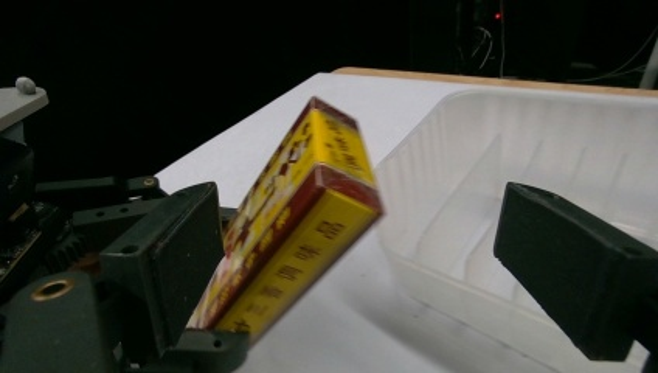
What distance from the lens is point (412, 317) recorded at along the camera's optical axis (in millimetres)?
223

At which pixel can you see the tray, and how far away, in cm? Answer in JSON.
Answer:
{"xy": [542, 156], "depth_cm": 24.0}

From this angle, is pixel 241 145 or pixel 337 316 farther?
pixel 241 145

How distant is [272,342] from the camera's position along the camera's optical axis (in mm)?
231

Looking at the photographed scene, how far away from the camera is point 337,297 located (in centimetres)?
24.7

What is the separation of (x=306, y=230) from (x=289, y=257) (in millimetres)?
13

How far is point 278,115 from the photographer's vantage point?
20.85 inches

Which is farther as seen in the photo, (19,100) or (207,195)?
(19,100)

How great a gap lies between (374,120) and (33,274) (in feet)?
1.242

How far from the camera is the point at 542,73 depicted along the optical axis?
1581 millimetres

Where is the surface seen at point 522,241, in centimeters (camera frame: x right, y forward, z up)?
(5.0, 8.7, -1.4)

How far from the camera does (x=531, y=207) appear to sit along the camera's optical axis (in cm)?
8.3

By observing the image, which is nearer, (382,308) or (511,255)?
(511,255)

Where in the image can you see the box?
(300, 223)

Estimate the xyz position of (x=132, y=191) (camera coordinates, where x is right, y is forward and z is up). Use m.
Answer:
(-0.104, 0.178, -0.003)

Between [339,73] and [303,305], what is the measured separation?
0.506 m

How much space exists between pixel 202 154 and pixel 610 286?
0.483 m

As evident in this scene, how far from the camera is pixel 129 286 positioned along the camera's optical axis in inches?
2.43

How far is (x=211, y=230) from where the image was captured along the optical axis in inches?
3.50
